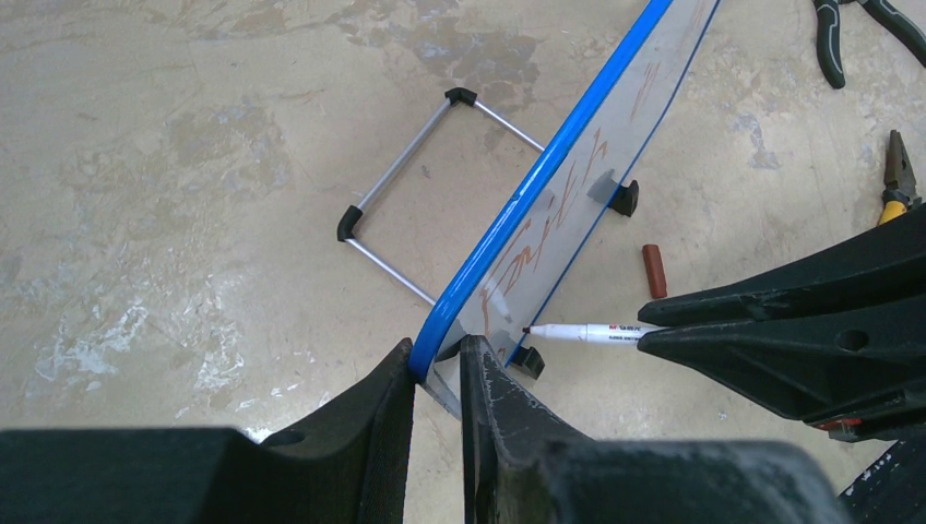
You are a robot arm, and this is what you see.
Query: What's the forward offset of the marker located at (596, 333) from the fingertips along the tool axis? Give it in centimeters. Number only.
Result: 4.9
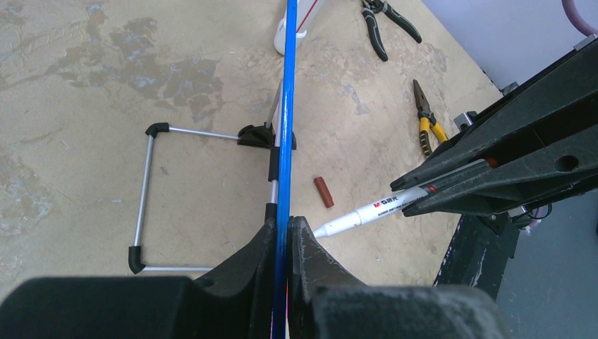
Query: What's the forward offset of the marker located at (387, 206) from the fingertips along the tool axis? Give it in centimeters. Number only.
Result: 1.9
